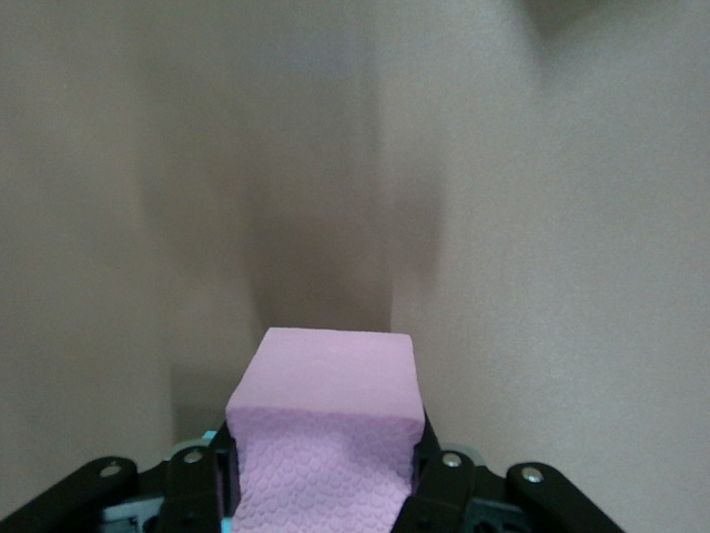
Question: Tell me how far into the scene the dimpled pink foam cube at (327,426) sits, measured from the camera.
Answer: 13.5 cm.

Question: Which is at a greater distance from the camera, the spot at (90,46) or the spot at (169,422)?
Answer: The spot at (169,422).

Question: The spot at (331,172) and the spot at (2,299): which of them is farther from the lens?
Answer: The spot at (2,299).

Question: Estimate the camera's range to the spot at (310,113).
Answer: 19.8 cm.

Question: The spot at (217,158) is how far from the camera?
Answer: 20.8 cm.

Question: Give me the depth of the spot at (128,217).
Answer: 22.1 cm.

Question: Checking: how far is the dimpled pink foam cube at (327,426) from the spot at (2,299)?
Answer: 22.4 cm.

